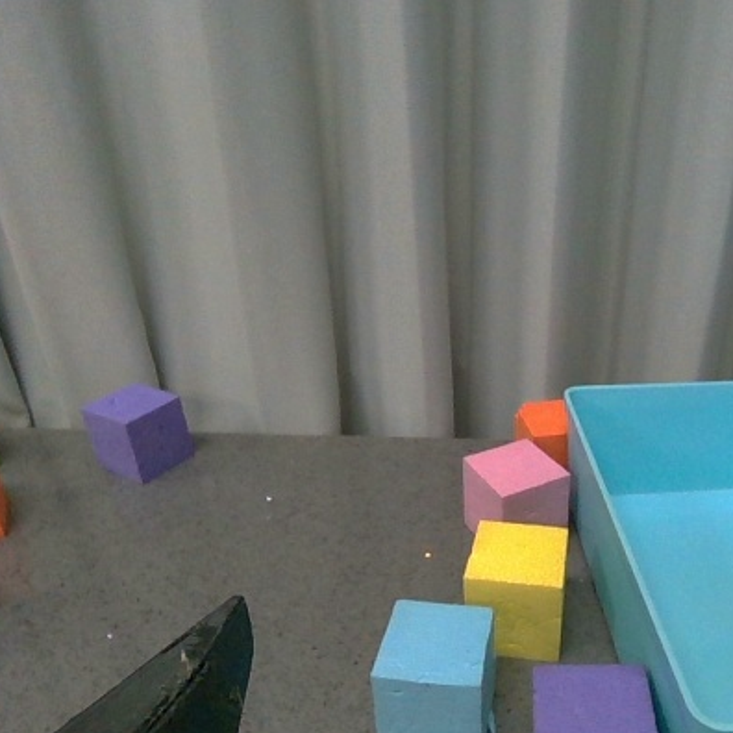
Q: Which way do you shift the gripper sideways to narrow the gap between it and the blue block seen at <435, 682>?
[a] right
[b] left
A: b
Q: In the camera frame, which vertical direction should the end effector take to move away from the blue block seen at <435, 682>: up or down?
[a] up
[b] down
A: a
